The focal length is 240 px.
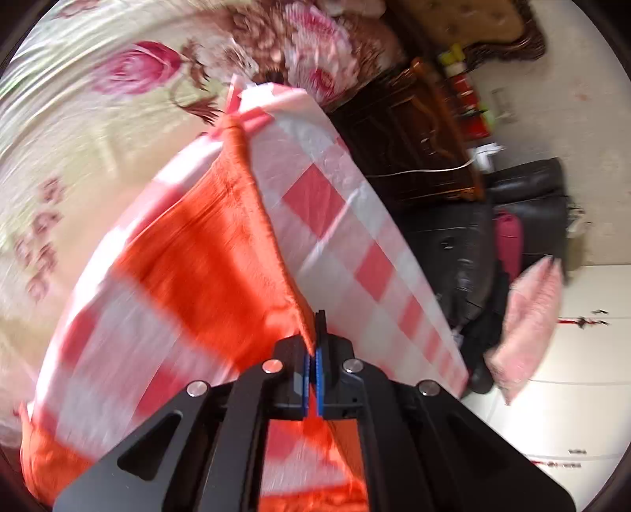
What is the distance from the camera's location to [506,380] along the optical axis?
2.319 ft

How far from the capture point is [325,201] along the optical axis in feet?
0.734

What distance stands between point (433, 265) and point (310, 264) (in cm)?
63.4

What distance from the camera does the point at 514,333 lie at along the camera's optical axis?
66.4 cm

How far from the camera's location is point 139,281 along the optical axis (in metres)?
0.129

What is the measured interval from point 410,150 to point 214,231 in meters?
0.818

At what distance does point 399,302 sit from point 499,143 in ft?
3.761

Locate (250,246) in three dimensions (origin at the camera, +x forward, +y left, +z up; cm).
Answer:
(16.6, 4.5, 0.9)

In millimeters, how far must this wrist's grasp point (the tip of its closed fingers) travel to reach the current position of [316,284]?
88

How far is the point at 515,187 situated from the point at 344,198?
0.994 m

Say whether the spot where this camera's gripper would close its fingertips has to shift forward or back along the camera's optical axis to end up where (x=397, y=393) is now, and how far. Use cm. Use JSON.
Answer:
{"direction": "back", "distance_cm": 6.5}

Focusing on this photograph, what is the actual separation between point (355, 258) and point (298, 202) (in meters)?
0.085

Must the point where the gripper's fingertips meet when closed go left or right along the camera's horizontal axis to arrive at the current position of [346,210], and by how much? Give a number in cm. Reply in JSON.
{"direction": "right", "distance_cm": 3.2}

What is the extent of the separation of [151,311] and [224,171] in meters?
0.111

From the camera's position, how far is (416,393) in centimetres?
6.2

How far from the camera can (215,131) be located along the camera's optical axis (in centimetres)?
16.7

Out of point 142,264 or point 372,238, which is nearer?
point 142,264

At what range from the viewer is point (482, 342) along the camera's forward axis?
26.90 inches

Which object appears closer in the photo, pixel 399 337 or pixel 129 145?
pixel 129 145

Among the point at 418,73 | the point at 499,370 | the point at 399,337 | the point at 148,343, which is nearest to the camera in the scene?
the point at 148,343

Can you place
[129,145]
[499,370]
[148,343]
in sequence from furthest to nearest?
[499,370] → [129,145] → [148,343]

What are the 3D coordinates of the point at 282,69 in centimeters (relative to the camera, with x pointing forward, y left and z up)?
(33.7, 5.9, 34.5)

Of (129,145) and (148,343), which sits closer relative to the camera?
(148,343)

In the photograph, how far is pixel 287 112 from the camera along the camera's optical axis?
0.197 metres

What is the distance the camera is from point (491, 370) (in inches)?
32.65

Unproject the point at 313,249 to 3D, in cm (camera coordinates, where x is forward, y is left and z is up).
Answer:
(21.6, 0.2, 0.9)

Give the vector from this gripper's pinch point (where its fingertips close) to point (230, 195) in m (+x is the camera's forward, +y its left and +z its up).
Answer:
(0.029, 0.059, 0.080)
